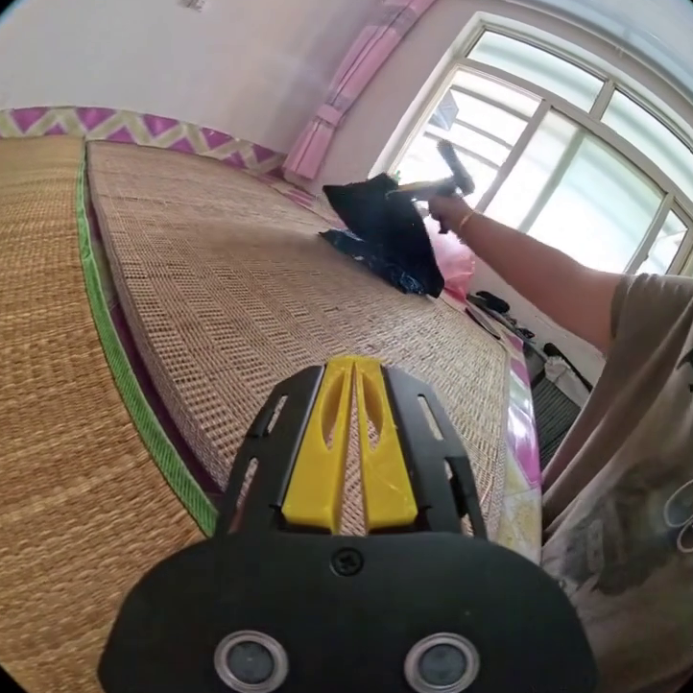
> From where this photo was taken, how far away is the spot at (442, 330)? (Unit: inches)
~28.5 inches
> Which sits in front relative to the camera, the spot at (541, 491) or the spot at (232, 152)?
The spot at (541, 491)
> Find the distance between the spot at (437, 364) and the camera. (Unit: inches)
~20.7 inches
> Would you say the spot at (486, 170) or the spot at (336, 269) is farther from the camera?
The spot at (486, 170)
